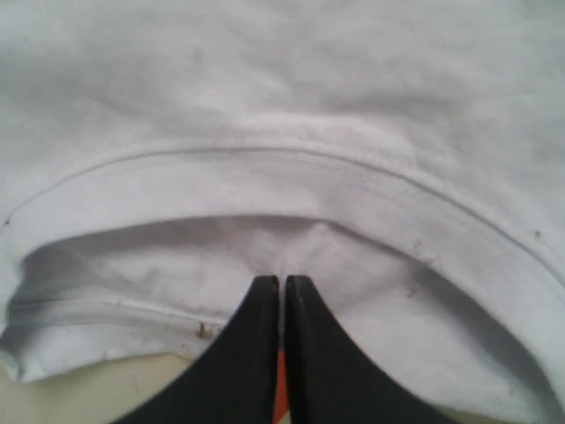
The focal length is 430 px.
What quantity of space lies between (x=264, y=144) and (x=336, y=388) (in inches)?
2.63

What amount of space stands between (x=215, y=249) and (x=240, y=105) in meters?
0.046

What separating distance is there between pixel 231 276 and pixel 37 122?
0.071 metres

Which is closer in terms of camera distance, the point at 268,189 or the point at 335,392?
the point at 335,392

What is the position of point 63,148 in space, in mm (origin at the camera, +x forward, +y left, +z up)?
(125, 62, 12)

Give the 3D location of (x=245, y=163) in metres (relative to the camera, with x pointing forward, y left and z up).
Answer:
(0.118, 0.009, 0.008)

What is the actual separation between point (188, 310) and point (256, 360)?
70mm

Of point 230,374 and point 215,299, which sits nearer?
point 230,374

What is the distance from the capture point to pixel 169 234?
134 mm

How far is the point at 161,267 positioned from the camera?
13.7 centimetres

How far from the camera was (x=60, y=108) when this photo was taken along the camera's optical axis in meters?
0.122

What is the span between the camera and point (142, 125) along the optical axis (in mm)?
121

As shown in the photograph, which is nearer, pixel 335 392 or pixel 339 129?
pixel 335 392

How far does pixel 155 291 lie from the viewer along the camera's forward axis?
0.140m

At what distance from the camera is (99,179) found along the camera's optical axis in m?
0.122

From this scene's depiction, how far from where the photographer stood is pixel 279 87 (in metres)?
0.118

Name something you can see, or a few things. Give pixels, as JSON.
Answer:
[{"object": "neckline", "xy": [265, 163]}]

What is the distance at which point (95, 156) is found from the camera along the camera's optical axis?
0.123 meters
